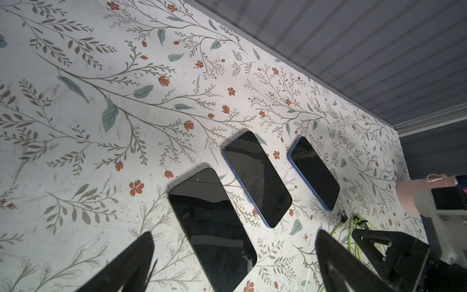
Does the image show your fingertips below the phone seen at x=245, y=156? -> Yes.
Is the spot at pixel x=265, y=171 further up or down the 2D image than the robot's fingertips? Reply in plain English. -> In the 2D image, the spot at pixel x=265, y=171 appears further up.
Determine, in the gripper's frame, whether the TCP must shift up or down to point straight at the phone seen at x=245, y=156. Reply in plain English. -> In the gripper frame, pointing straight at the phone seen at x=245, y=156 requires the gripper to move down.
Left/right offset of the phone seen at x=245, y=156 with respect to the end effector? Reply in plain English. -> Taken left-right from the claw, the phone seen at x=245, y=156 is located 2.1 cm to the right.
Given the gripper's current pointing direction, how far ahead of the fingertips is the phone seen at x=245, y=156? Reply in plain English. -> In the pointing direction, the distance still to close between the jaws and the phone seen at x=245, y=156 is 17.4 cm.
